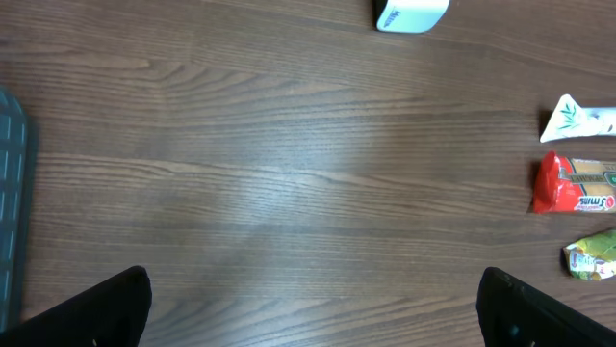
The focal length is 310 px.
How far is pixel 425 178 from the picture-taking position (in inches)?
17.51

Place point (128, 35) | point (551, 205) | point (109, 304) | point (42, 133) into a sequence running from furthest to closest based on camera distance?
point (551, 205) > point (128, 35) > point (42, 133) > point (109, 304)

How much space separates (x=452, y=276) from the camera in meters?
0.440

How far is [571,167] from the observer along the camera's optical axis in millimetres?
469

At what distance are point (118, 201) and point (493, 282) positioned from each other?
38.3 centimetres

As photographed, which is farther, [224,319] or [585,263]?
[585,263]

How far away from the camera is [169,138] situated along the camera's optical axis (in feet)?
1.230

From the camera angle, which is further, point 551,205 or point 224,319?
point 551,205

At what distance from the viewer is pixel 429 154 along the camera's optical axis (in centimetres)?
45.0

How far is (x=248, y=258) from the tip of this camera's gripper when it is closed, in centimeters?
30.4

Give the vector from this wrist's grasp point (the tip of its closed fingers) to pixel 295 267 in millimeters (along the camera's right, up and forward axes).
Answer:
(-15, -83, 298)

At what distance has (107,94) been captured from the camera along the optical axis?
1.194ft

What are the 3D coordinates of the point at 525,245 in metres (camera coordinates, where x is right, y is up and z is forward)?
(0.329, -0.108, 0.472)

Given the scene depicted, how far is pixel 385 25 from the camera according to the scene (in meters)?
0.437

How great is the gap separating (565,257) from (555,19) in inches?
15.62

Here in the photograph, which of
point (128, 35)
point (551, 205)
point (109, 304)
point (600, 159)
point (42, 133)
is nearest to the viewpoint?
point (109, 304)

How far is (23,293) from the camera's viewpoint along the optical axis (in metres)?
0.329

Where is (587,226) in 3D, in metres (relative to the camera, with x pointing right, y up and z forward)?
(0.452, -0.084, 0.501)

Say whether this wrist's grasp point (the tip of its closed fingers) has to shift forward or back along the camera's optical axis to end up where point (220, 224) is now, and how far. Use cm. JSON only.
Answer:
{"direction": "forward", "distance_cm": 28.3}

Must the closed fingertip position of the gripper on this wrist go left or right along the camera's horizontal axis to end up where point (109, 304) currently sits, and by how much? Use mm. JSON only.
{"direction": "left", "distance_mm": 48}

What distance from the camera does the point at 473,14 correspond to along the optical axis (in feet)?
1.609

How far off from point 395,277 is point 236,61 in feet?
1.160

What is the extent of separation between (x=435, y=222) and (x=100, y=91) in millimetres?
462

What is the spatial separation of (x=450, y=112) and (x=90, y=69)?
0.479 m

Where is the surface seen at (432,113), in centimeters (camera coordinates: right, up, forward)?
(18.1, 9.0, 45.7)

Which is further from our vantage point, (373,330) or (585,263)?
(585,263)

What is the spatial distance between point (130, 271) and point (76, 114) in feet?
1.175
